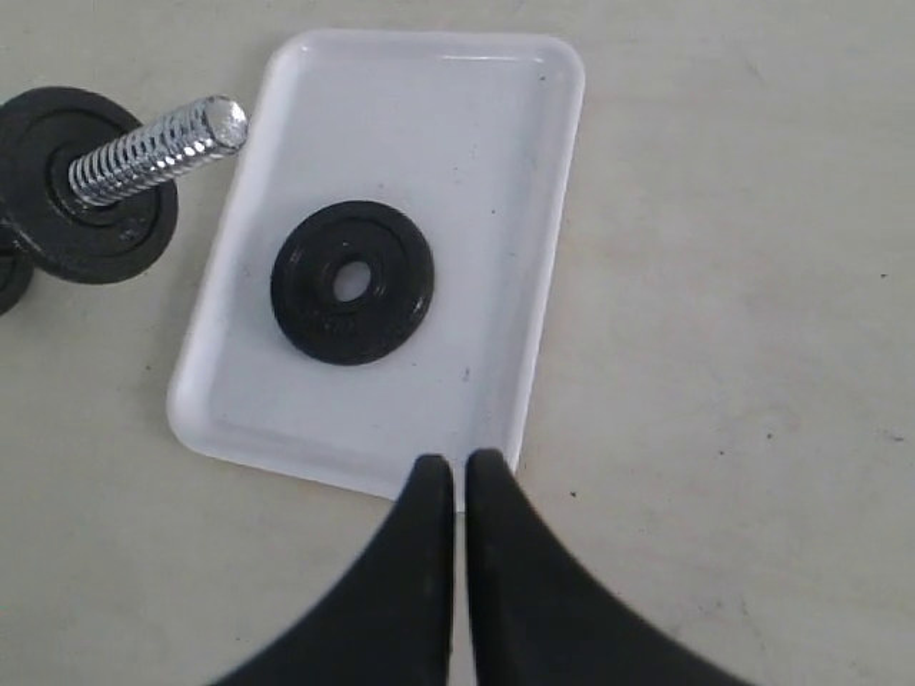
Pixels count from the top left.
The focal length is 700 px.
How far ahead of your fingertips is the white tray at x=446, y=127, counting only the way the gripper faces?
0.318 m.
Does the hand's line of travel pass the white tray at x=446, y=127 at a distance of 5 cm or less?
Yes
